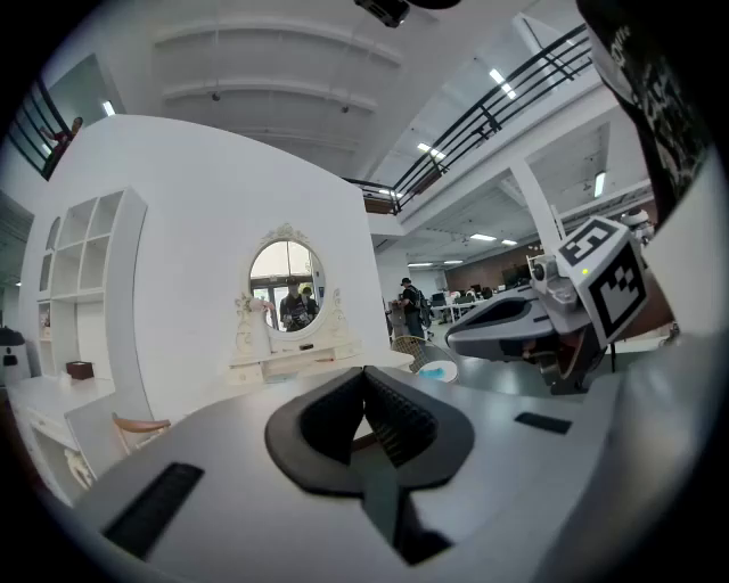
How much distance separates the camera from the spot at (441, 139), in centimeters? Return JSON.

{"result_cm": 238.3}

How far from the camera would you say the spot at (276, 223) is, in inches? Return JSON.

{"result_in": 38.4}

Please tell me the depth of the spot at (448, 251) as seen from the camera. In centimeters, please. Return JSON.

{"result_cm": 550.2}

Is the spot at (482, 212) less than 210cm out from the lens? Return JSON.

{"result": false}

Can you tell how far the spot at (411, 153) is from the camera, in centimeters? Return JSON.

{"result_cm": 346.4}

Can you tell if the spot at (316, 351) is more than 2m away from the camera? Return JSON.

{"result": false}

